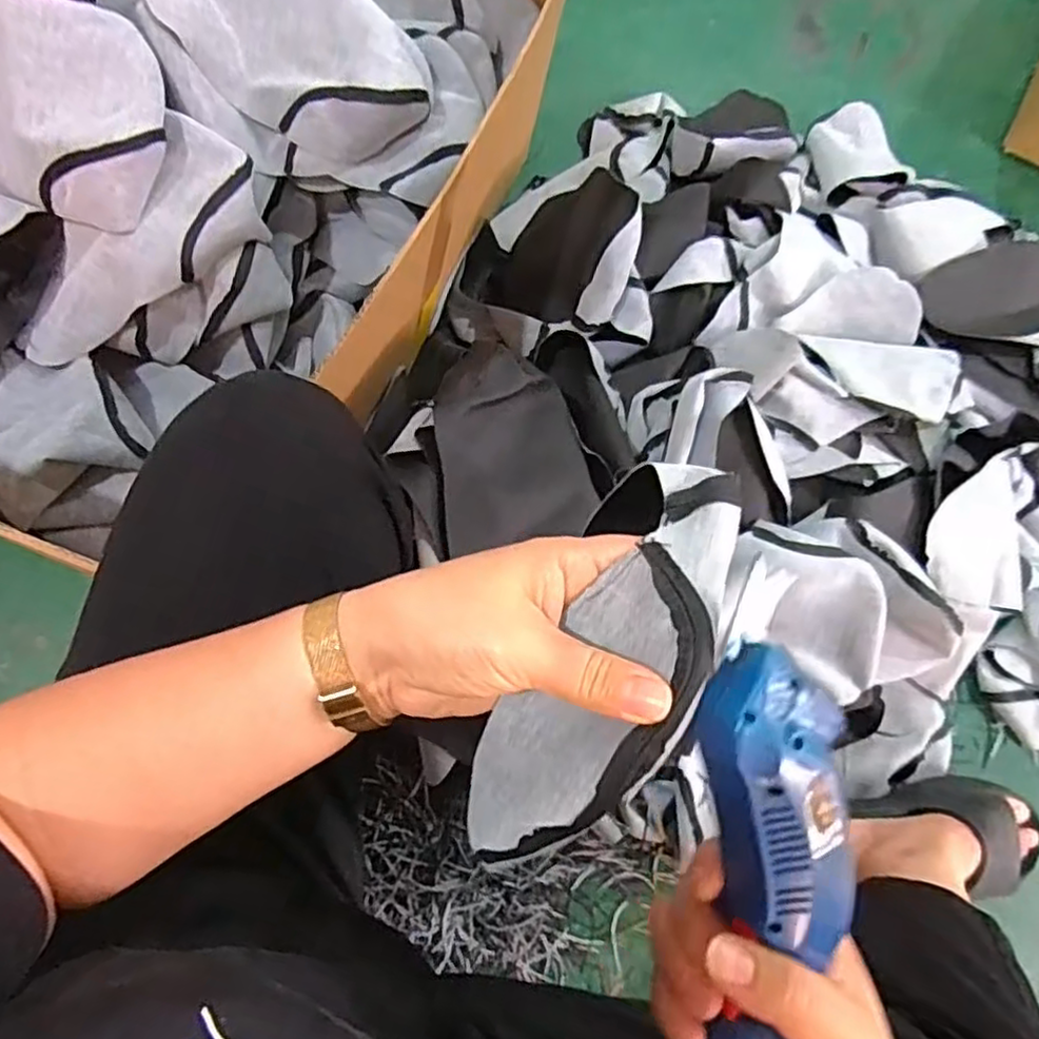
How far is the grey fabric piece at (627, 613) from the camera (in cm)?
28.9
